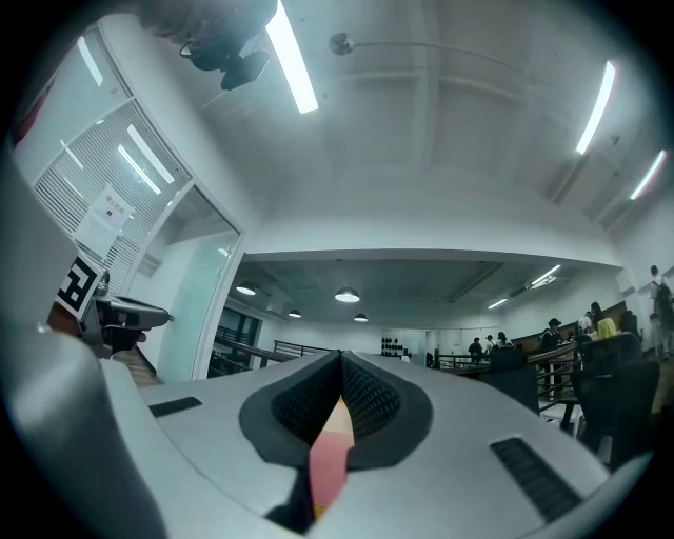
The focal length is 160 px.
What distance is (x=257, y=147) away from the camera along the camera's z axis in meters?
2.106

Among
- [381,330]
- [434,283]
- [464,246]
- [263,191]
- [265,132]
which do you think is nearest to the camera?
[464,246]

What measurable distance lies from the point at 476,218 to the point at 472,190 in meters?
0.689

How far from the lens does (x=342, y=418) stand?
66.4 cm

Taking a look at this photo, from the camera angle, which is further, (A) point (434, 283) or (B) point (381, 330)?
(B) point (381, 330)

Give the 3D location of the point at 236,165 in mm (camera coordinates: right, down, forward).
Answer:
(-1613, -1634, 1933)

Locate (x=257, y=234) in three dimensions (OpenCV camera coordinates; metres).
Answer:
(-1.342, -0.599, 2.358)

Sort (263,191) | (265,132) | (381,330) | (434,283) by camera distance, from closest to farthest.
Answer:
(265,132) → (263,191) → (434,283) → (381,330)

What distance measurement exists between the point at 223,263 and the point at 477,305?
885.1 cm

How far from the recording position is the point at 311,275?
5378 mm

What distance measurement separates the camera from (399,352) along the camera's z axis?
6186 millimetres

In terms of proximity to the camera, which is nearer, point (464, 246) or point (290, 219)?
point (464, 246)

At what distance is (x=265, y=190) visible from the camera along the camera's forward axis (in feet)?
8.618

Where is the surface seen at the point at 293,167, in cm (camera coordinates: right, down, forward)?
(-84.3, -183.9, 247.3)

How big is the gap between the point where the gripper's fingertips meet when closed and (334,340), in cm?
717.5

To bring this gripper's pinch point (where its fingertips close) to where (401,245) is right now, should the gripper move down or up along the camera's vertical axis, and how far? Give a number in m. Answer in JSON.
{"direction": "up", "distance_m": 0.347}

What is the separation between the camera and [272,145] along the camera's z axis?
2119 mm

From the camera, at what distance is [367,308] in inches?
264.44

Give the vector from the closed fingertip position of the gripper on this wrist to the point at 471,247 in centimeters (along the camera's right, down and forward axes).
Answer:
(154.1, -32.9, 145.0)

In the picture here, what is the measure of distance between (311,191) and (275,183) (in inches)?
32.03

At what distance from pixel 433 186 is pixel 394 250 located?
1.436 metres

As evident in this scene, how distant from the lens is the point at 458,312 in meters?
5.902

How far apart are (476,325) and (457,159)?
671.5 centimetres

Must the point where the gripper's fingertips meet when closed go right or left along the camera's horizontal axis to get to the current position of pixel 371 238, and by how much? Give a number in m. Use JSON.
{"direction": "right", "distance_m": 0.377}

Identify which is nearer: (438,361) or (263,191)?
(263,191)

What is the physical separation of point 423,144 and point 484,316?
7368 mm

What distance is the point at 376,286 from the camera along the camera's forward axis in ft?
18.347
